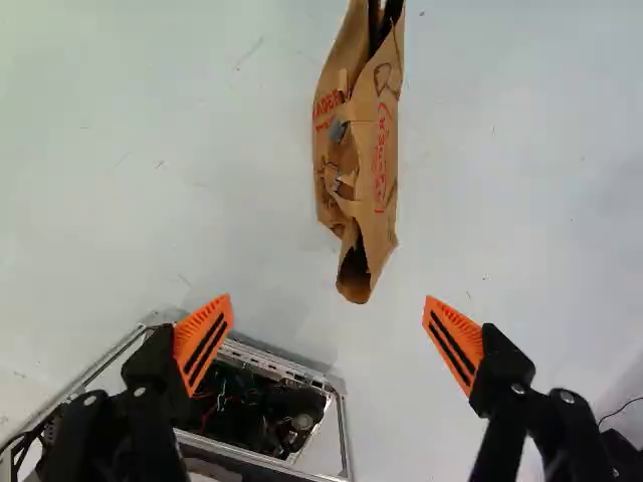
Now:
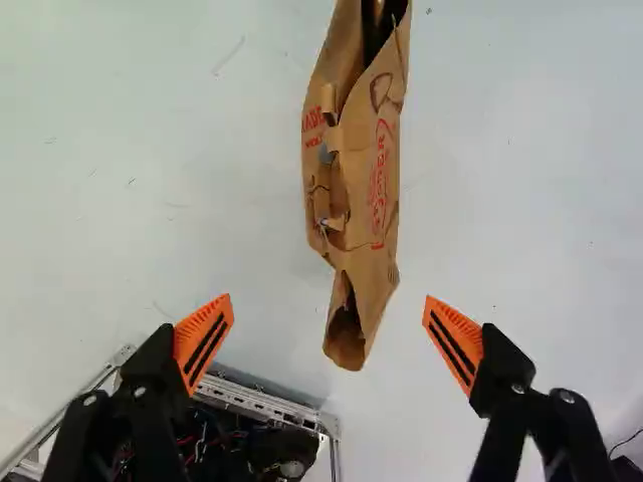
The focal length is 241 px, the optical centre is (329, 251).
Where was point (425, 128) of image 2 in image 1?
[419, 116]
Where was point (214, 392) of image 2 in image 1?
[232, 353]
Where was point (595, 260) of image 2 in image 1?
[574, 236]
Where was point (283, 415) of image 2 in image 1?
[294, 375]
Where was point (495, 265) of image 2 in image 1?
[483, 240]
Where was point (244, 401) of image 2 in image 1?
[259, 361]
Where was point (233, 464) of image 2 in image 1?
[250, 416]
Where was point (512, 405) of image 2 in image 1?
on the gripper
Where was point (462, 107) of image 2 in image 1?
[451, 98]
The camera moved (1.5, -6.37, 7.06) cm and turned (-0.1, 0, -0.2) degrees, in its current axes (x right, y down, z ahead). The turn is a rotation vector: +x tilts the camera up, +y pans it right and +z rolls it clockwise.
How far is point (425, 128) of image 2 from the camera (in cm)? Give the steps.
Match in image 1: (419, 116)
Lens distortion: small
With the camera's turn undone = (419, 116) rotated by (0.1, 0, 0.2) degrees = (420, 116)
Disparity in y = 116 - 128 = -12 px
Pixels from centre = 116 - 251 = -135 px
Depth = (focal length × move down - pixels from centre × move ahead) / disparity = (241 × (-6.37) - (-135) × 7.06) / (-12) = (-1535.17 - (-953.1)) / (-12) = -582.07 / (-12) = 48.5 cm
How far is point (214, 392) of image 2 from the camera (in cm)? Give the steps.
Match in image 1: (232, 353)
Lens distortion: small
With the camera's turn undone = (232, 353) rotated by (0.1, 0, 0.2) degrees = (232, 352)
Disparity in y = 352 - 392 = -40 px
Pixels from centre = 352 - 251 = 101 px
Depth = (focal length × move down - pixels from centre × move ahead) / disparity = (241 × (-6.37) - 101 × 7.06) / (-40) = (-1535.17 - 713.06) / (-40) = -2248.23 / (-40) = 56.2 cm
